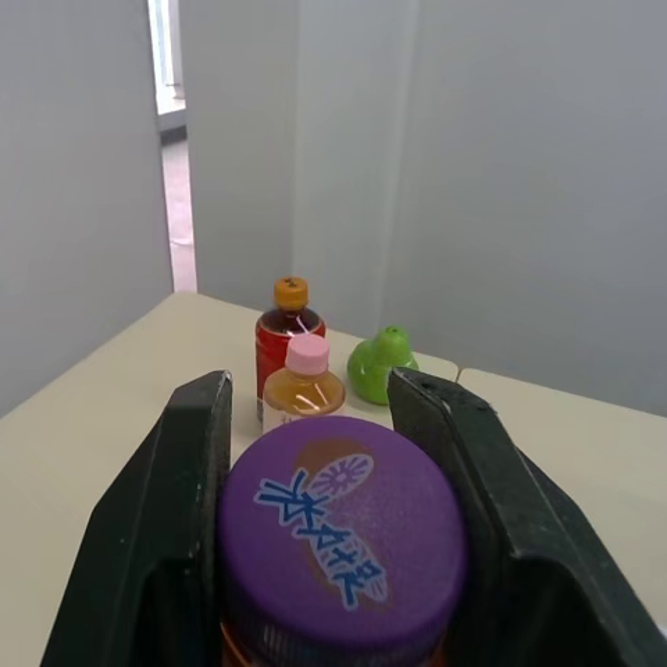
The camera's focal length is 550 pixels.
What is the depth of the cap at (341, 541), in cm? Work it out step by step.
Physical size ≈ 2.9 cm
Edge pixels: (218, 541), (464, 541)
Size in the image = 464 - 218 = 246 px
Depth = focal length * physical size / size in the image = 550 * 2.9 / 246 = 6.5 cm
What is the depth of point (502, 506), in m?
0.061
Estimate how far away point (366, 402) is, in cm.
54.0
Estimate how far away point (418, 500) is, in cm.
6.8
